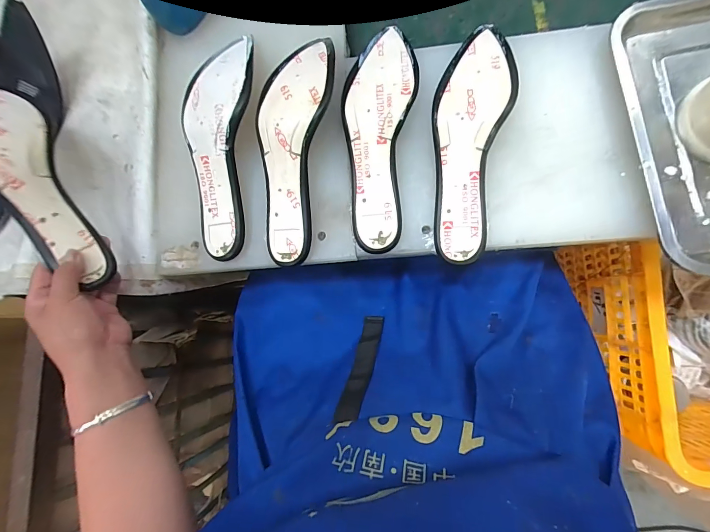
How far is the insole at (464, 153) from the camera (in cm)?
38.8
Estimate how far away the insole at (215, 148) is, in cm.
41.2
